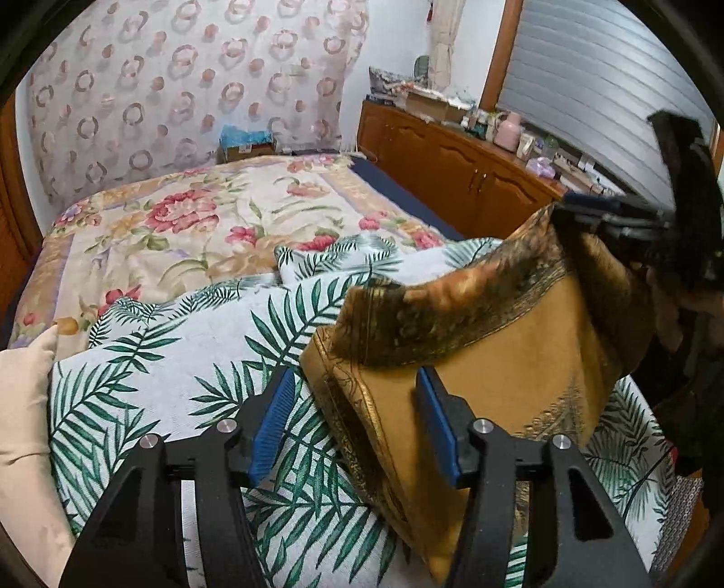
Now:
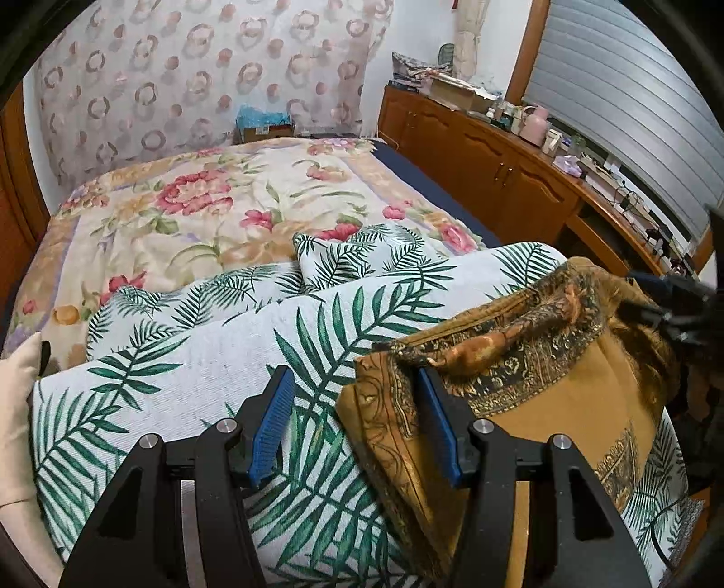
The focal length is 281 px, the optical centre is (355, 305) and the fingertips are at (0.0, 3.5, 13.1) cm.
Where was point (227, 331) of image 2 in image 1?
[219, 313]
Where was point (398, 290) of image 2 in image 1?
[360, 279]
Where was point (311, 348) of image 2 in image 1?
[280, 324]
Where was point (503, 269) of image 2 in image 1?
[449, 263]
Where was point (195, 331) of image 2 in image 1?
[192, 315]
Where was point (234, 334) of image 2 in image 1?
[222, 316]
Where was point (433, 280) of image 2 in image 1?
[382, 273]
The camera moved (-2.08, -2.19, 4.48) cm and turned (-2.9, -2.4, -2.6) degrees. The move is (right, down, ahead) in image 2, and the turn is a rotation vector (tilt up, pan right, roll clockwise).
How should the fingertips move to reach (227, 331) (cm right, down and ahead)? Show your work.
In image 1: (219, 313)
Lens distortion: small
Without the rotation = (219, 313) rotated by (2.9, 2.4, 2.6) degrees = (233, 293)
Disparity in y = 293 − 331 = -38 px
Pixels from centre = 293 − 305 = -12 px
Depth = (focal length × move down − pixels from centre × move ahead) ÷ disparity = (281 × (-2.19) − (-12) × 4.48) ÷ (-38) = (-615.39 − (-53.76)) ÷ (-38) = -561.63 ÷ (-38) = 14.8 cm
Right of the camera ≈ -7.2 cm
Down from the camera ≈ 1.5 cm
From the fingertips = (right, down, depth) − fingertips = (-7.2, 1.5, 14.8) − (0.0, 3.5, 13.1) = (-7.2, -2.0, 1.7) cm
Is that point where the fingertips would close? no
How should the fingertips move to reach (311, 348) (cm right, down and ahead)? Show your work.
In image 1: (280, 324)
Lens distortion: small
Without the rotation = (280, 324) rotated by (2.9, 2.4, 2.6) degrees = (292, 307)
Disparity in y = 307 − 348 = -41 px
Pixels from centre = 307 − 305 = 2 px
Depth = (focal length × move down − pixels from centre × move ahead) ÷ disparity = (281 × (-2.19) − 2 × 4.48) ÷ (-41) = (-615.39 − 8.96) ÷ (-41) = -624.35 ÷ (-41) = 15.2 cm
Right of the camera = (x − centre x) × depth ÷ focal length = (311 − 355) × 15.2 ÷ 281 = -2.4 cm
Down from the camera = (y − centre y) × depth ÷ focal length = (348 − 305) × 15.2 ÷ 281 = 2.3 cm
From the fingertips = (right, down, depth) − fingertips = (-2.4, 2.3, 15.2) − (0.0, 3.5, 13.1) = (-2.4, -1.2, 2.1) cm
Is that point where the fingertips would close? no
